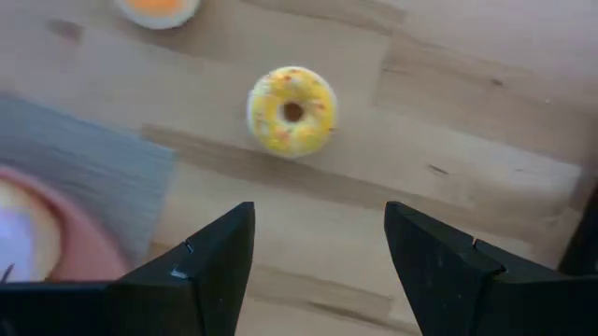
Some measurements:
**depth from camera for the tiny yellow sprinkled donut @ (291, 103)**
approximately 0.171 metres

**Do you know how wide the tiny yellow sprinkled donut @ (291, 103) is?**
approximately 0.049 metres

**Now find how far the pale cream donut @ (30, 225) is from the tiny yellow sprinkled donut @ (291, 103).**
approximately 0.154 metres

